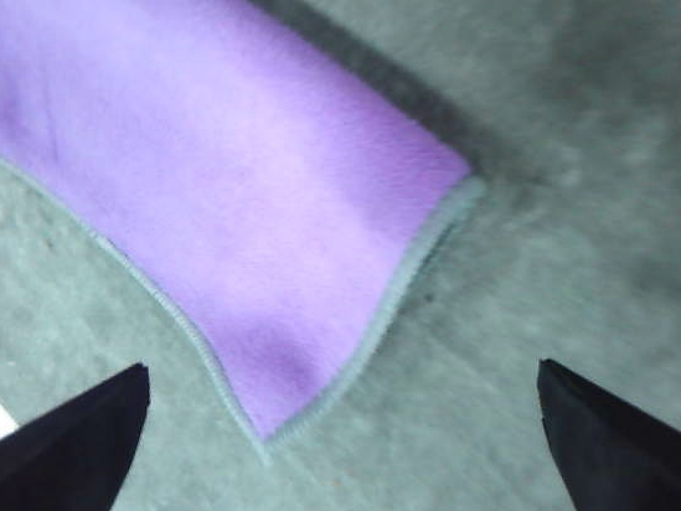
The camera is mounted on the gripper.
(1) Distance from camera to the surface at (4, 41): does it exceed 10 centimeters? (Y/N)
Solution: Y.
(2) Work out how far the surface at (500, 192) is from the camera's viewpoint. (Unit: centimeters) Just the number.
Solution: 15.7
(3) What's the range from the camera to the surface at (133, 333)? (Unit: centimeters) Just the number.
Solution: 26.3
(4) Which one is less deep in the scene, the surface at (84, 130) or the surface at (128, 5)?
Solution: surface at (128, 5)
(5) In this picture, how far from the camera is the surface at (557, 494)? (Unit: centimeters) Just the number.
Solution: 17.4
